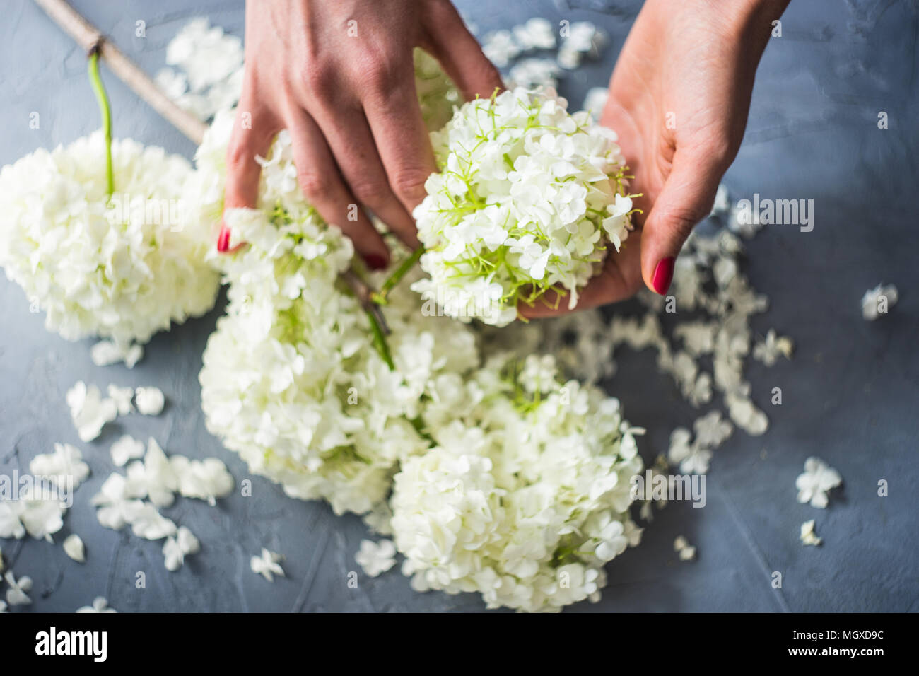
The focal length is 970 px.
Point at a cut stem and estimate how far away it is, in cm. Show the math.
Position in the image: (106, 115)
Endpoints: (92, 47), (109, 198)
Apparent size = √((109 − 92)² + (198 − 47)²) = 152 px
Physical size ≈ 7.0 cm
Distance = focal length × physical size / apparent size = 970 × 7.0 / 152 = 44.7 cm
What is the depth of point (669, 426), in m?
0.479
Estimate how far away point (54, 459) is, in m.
0.489
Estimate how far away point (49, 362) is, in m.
0.499
